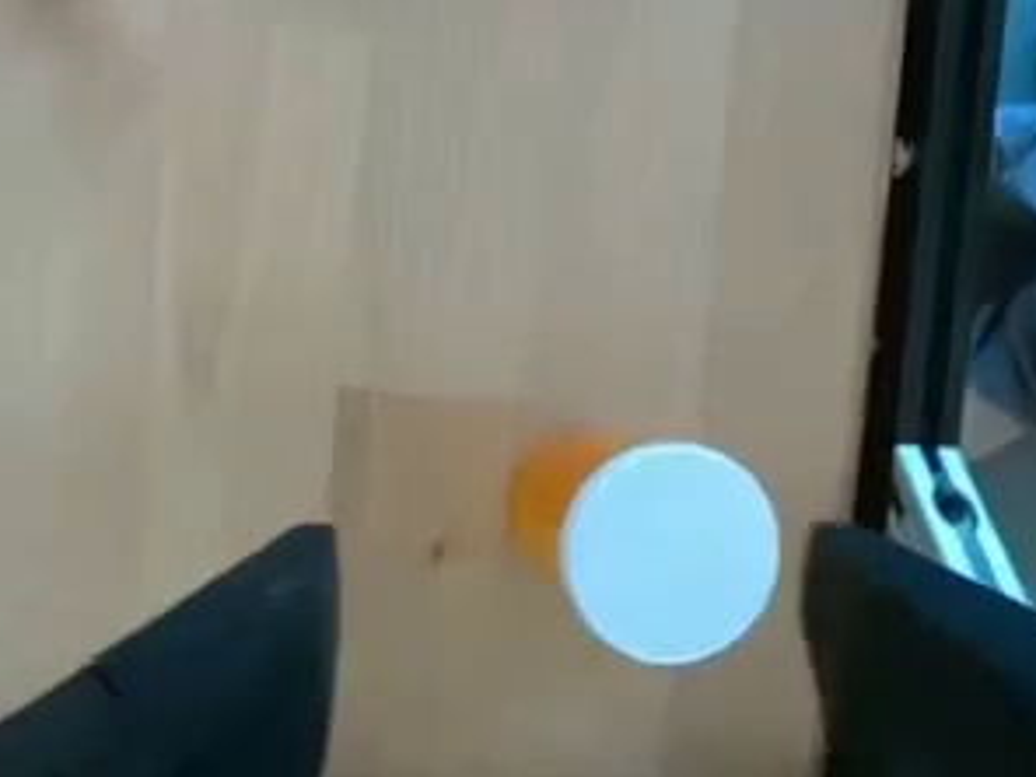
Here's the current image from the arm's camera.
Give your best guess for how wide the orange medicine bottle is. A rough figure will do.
Around 2 in across.

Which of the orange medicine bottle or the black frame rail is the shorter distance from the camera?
Should be the orange medicine bottle.

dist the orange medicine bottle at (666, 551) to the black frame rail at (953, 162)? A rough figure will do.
About 6 in.

